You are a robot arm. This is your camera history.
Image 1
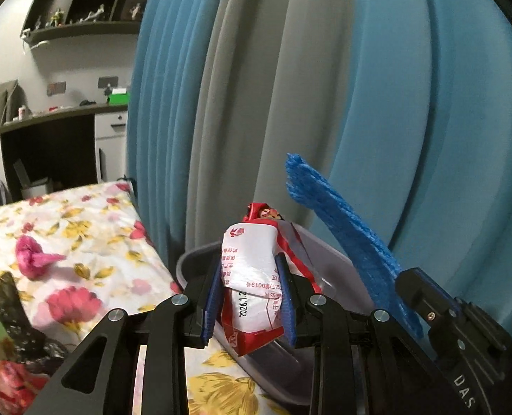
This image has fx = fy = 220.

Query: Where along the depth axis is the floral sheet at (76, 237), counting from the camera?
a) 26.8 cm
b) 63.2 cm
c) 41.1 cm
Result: a) 26.8 cm
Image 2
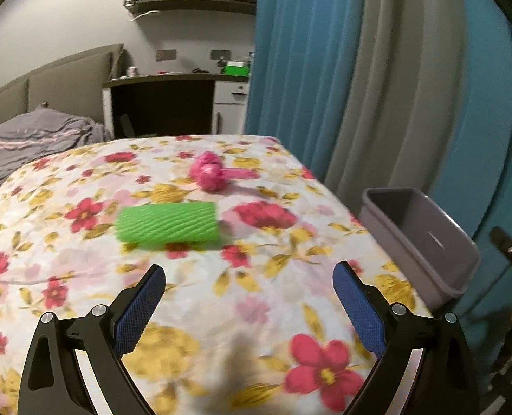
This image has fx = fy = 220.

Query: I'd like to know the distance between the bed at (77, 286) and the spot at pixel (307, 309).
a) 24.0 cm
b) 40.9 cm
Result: a) 24.0 cm
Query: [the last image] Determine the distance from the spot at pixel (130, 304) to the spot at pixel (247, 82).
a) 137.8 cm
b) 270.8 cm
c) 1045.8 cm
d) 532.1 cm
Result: a) 137.8 cm
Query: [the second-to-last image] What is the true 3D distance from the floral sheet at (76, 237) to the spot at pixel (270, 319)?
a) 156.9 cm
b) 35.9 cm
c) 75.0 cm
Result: b) 35.9 cm
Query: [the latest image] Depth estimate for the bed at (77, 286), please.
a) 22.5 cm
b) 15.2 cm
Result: b) 15.2 cm
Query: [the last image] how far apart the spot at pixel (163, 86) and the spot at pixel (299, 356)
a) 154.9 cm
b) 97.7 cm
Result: a) 154.9 cm
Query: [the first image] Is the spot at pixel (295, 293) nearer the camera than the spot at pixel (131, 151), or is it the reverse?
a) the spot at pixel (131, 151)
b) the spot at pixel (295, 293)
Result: b) the spot at pixel (295, 293)
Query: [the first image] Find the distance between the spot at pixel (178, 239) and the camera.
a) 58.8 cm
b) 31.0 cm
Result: a) 58.8 cm
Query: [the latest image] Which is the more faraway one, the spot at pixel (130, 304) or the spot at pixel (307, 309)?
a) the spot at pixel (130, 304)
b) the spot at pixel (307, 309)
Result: b) the spot at pixel (307, 309)
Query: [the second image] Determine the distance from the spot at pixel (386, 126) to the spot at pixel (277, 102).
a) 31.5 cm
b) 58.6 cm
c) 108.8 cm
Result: b) 58.6 cm
